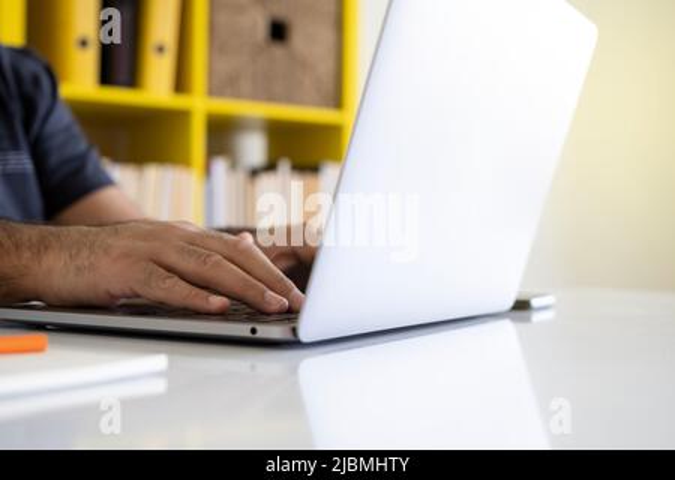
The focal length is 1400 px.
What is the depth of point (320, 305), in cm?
71.2
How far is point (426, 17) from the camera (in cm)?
71.2
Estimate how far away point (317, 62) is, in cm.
187.7
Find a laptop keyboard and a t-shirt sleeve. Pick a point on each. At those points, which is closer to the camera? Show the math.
Laptop keyboard: at (182, 314), depth ≈ 78.6 cm
T-shirt sleeve: at (54, 138), depth ≈ 135.6 cm
Comparison: 78.6 < 135.6
Answer: laptop keyboard
